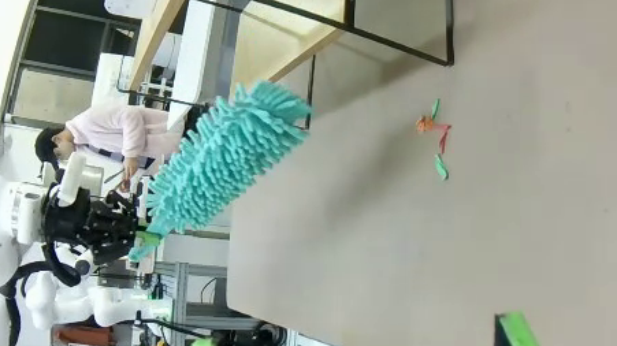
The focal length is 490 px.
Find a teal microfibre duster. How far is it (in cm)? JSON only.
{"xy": [249, 133], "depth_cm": 55.9}
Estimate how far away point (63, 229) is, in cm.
63.8
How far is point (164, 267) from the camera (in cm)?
267.5
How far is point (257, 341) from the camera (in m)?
2.560
